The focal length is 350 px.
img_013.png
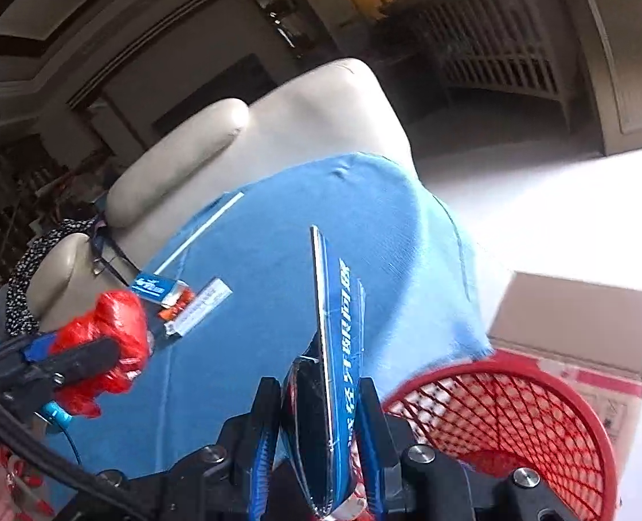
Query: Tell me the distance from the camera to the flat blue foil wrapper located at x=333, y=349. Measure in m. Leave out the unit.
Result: 0.101
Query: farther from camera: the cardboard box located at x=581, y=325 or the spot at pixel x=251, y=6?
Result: spot at pixel x=251, y=6
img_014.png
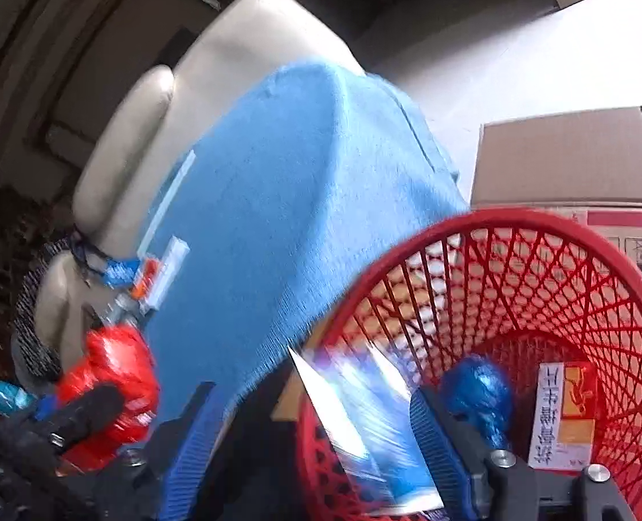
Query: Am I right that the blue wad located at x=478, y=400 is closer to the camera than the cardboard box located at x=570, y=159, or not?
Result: Yes
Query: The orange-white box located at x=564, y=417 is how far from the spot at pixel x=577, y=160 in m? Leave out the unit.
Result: 0.256
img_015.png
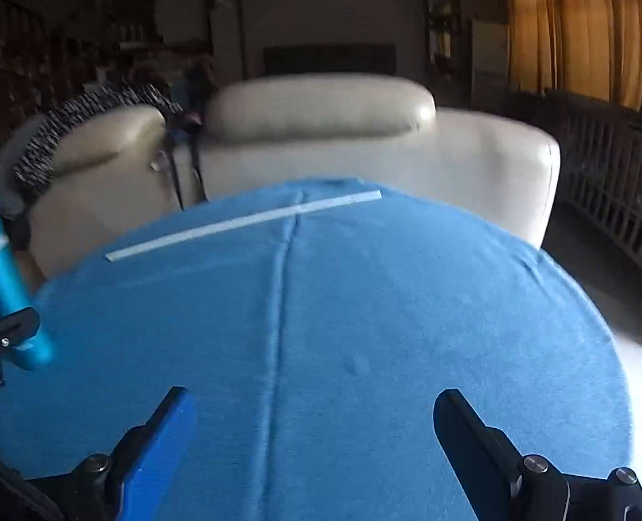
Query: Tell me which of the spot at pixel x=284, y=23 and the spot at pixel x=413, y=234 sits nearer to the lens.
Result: spot at pixel x=413, y=234
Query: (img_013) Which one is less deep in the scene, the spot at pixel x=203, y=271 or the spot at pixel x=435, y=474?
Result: spot at pixel x=435, y=474
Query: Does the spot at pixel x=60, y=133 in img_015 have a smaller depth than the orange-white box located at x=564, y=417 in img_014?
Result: No
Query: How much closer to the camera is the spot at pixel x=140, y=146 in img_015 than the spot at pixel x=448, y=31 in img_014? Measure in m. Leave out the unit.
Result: 0.590
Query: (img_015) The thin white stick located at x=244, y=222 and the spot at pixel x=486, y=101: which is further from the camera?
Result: spot at pixel x=486, y=101
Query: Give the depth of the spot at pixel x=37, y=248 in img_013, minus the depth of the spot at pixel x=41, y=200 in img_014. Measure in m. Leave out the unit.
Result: -2.922
